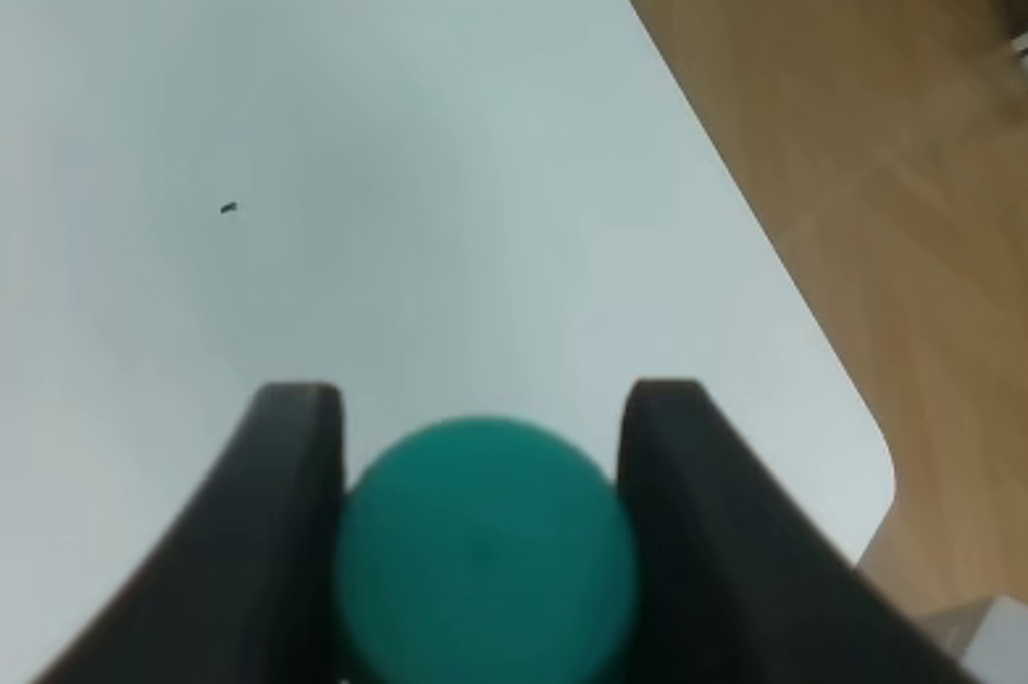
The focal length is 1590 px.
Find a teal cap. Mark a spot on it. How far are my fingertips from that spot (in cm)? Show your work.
Where the fingertips would meet: at (478, 498), depth ~ 12.4 cm
Teal cap: at (485, 566), depth ~ 10.5 cm
Ahead = object depth - fingertip depth = 10.5 - 12.4 = -1.9 cm
Right of the fingertips ~ 0.0 cm
Down from the fingertips ~ 0.0 cm
Total distance = sqrt(ahead**2 + right**2 + down**2) = sqrt((-1.9)**2 + 0.0**2 + 0.0**2) = 1.9 cm
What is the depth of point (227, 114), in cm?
50.4
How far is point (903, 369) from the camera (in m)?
2.524
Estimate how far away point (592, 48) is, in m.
0.703
